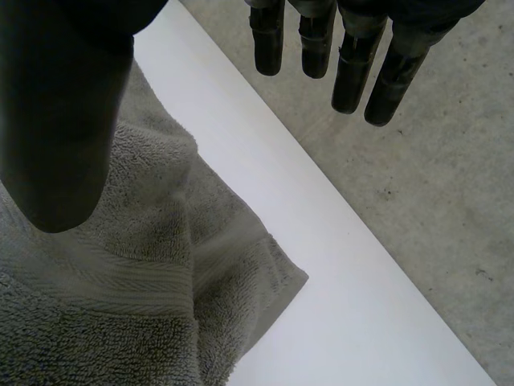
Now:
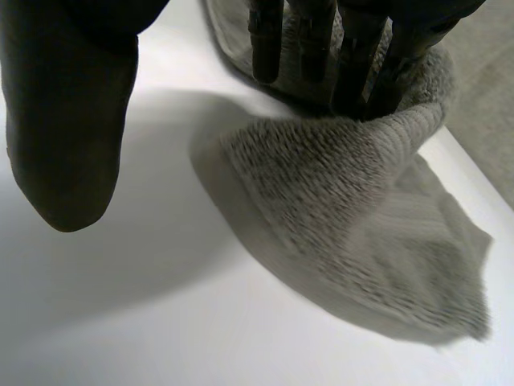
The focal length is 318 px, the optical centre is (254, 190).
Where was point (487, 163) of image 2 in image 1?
[350, 193]
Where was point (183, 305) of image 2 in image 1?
out of view
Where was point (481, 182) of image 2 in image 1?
[342, 211]
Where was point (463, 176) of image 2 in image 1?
[318, 209]
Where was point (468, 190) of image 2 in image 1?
[321, 222]
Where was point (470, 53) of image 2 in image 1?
[324, 95]
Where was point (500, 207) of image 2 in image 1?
[360, 233]
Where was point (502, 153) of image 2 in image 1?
[360, 184]
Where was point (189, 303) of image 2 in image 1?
out of view
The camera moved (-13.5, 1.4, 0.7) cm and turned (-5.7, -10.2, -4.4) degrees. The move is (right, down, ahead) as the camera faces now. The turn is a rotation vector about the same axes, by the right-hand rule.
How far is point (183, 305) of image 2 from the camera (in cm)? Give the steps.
In image 1: out of view, so can't triangulate
Depth ≈ 15.2 cm
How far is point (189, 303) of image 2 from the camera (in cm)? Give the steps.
In image 1: out of view, so can't triangulate
Depth ≈ 15.3 cm
